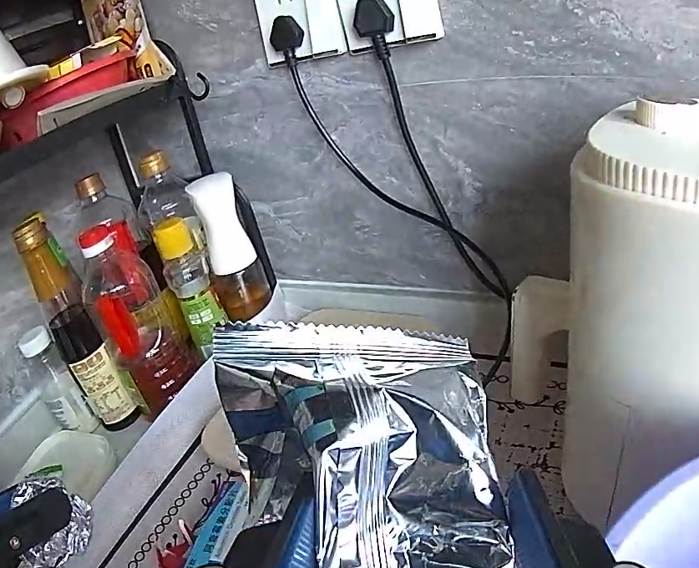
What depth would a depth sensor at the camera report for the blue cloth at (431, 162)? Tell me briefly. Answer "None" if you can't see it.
None
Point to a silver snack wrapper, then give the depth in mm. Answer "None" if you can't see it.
(382, 487), 115 millimetres
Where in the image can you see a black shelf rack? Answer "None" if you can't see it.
(56, 144)
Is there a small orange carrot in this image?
No.
